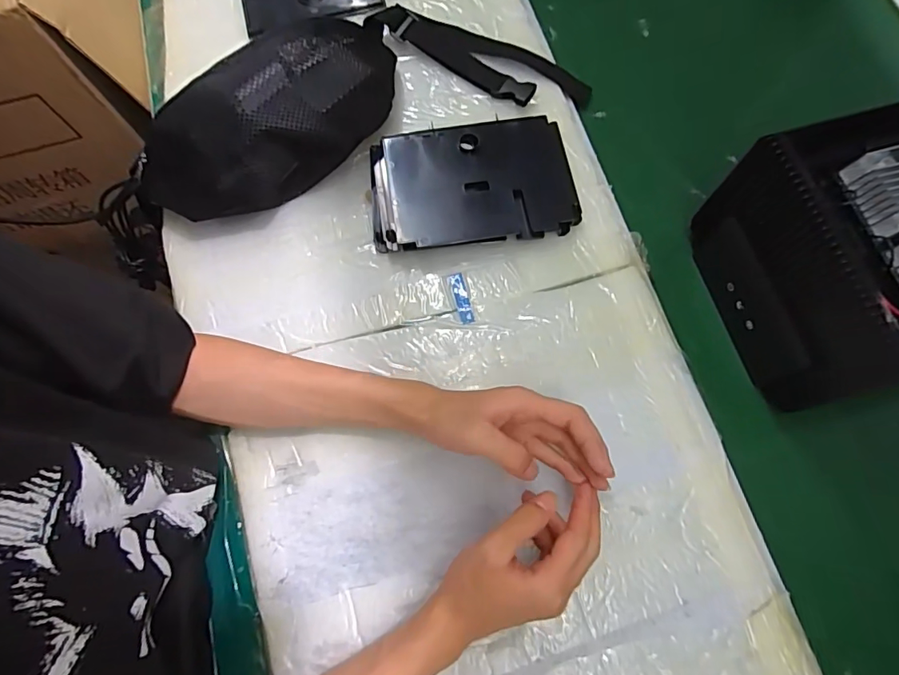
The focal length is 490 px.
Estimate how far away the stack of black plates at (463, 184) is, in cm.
47.0
